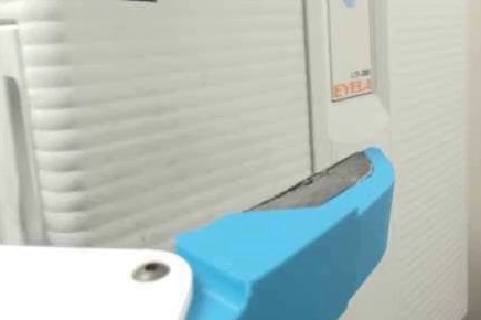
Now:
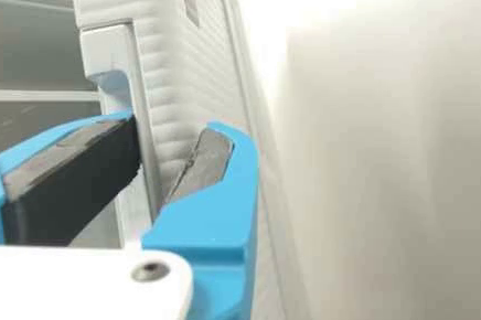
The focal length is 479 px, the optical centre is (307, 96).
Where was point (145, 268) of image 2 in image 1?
on the gripper
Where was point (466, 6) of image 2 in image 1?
out of view
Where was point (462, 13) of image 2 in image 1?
out of view
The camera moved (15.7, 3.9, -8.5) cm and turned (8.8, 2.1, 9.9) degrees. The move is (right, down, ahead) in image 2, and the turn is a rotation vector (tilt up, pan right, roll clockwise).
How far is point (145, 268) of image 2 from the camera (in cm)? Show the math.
In image 1: it moves with the camera, so can't triangulate
Depth by eye ≈ 7.0 cm
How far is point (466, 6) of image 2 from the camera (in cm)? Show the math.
In image 1: out of view, so can't triangulate
Depth by eye ≈ 33.9 cm
